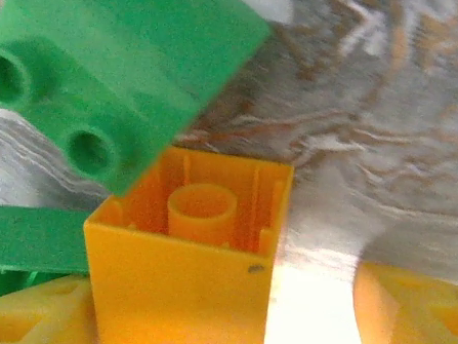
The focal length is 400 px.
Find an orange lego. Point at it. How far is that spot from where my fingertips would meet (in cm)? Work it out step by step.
Where the fingertips would meet: pixel (237, 285), depth ≈ 9.3 cm
Orange lego: pixel (182, 249), depth ≈ 6.4 cm
Forward = object depth - fingertip depth = 6.4 - 9.3 = -2.9 cm
Right of the fingertips ≈ -0.9 cm
Down from the fingertips ≈ -1.7 cm
Distance = sqrt(forward^2 + right^2 + down^2) = sqrt((-2.9)^2 + (-0.9)^2 + (-1.7)^2) = 3.5 cm
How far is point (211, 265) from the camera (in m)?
0.064
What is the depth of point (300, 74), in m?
0.079
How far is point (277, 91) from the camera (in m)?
0.081
